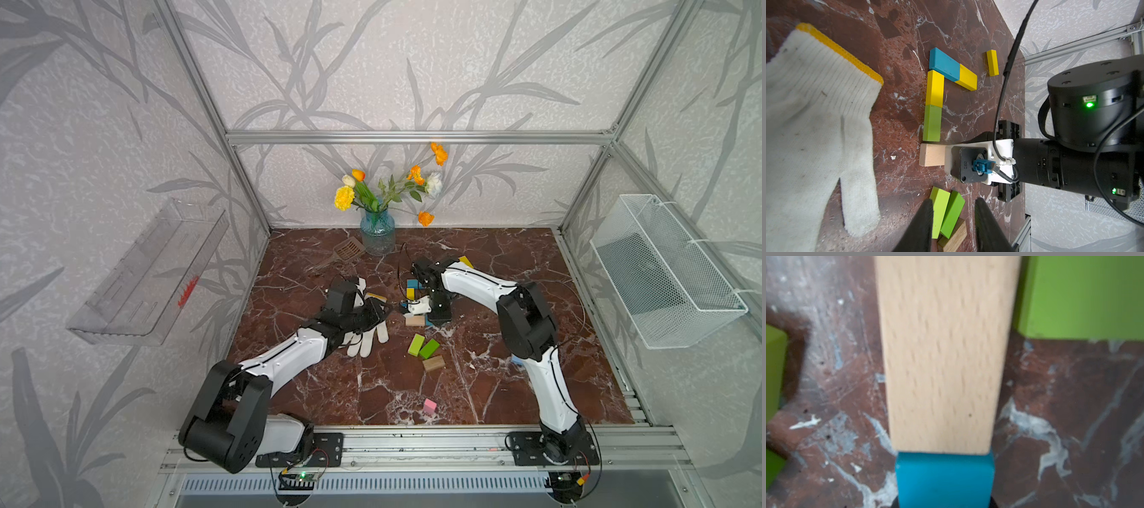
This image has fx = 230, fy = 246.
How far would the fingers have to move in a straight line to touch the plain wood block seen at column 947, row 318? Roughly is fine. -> 8 cm
